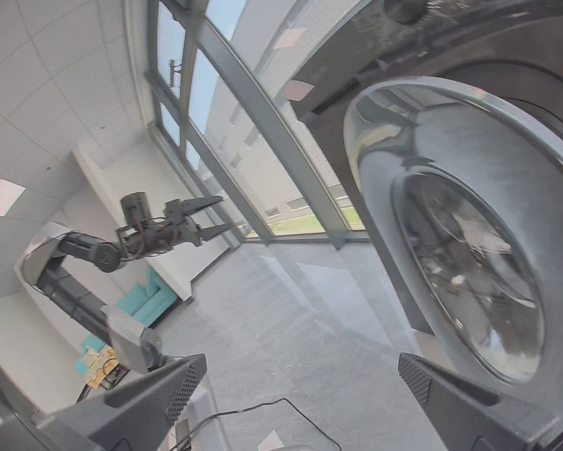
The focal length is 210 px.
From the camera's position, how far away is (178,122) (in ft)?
8.076

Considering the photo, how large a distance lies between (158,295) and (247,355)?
9.578 feet

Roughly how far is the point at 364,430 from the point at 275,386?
0.457 m

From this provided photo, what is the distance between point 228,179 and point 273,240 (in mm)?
985

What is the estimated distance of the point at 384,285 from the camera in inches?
35.04

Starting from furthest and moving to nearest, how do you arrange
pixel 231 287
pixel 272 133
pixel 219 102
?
pixel 231 287
pixel 219 102
pixel 272 133

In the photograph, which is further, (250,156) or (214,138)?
(214,138)

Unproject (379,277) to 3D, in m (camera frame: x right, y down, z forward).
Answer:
(0.499, 0.257, 0.960)

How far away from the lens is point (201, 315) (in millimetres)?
2114

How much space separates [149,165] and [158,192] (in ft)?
1.927

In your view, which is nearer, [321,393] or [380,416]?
[380,416]

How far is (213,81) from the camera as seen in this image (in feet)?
5.383

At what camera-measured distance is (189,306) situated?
2.764 metres

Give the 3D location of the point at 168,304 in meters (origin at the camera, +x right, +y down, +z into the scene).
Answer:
(-1.994, 1.311, 3.229)

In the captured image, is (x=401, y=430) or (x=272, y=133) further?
(x=272, y=133)

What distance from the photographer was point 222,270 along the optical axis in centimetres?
331.0

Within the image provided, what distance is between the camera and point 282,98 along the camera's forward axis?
1.216 m

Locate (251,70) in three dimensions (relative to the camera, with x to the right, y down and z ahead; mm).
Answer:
(-213, -1032, 1225)

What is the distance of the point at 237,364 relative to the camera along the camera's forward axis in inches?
40.97

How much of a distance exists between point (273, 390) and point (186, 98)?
277.4 cm

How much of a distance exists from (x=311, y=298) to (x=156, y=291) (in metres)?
3.262

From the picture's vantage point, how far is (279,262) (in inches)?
78.84

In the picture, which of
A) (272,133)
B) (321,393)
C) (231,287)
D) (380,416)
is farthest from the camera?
(231,287)
